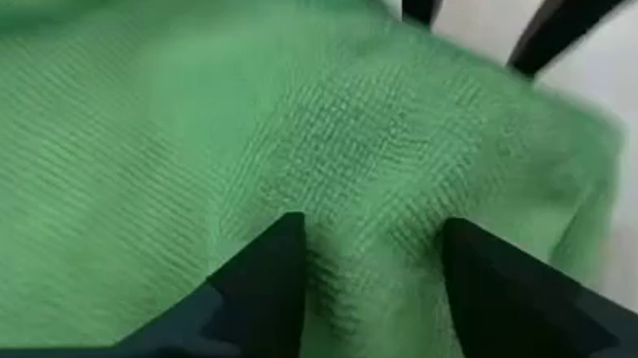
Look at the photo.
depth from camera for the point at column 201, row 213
about 11.9 cm
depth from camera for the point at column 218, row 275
about 7.6 cm
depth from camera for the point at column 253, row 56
about 12.6 cm
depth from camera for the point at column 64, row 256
about 11.4 cm
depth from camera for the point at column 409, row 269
about 11.2 cm
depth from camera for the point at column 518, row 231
about 12.4 cm
